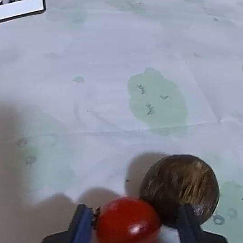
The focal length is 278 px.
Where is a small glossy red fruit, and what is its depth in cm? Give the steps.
Location: (127, 227)
Endpoints: (95, 221), (157, 235)
Size in pixels = √((157 - 95)² + (235 - 221)²) = 64 px
Actual size ≈ 2.8 cm
Depth = focal length × actual size / size in pixels = 278 × 2.8 / 64 = 12.2 cm
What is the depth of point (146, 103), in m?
0.20
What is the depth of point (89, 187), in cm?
14.7
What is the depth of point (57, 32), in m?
0.25
